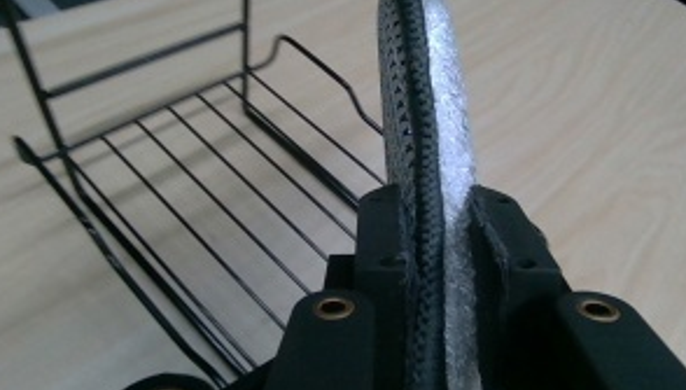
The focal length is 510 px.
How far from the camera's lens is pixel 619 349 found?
0.060m

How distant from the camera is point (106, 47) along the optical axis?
0.338 m

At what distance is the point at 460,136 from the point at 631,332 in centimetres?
6.0

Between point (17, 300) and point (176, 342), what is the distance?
7.1cm

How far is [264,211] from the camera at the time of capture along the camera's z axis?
0.281m

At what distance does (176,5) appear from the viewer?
14.72 inches

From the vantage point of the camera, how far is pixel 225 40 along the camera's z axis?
0.359m

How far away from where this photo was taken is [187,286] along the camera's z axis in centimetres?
24.8

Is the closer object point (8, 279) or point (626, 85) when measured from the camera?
point (8, 279)

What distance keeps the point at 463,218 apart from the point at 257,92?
26.0cm

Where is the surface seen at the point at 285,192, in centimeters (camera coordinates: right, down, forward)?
(-3.1, -0.1, 29.1)

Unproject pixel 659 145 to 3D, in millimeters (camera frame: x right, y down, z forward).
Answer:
(248, -39, 375)

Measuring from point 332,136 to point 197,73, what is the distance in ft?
0.319

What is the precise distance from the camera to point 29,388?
0.212 meters

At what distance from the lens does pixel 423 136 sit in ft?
0.349

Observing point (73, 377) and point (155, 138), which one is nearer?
point (73, 377)

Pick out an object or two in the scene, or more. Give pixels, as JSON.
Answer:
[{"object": "wire rack", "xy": [187, 169]}]

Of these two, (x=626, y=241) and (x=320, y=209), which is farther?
(x=626, y=241)
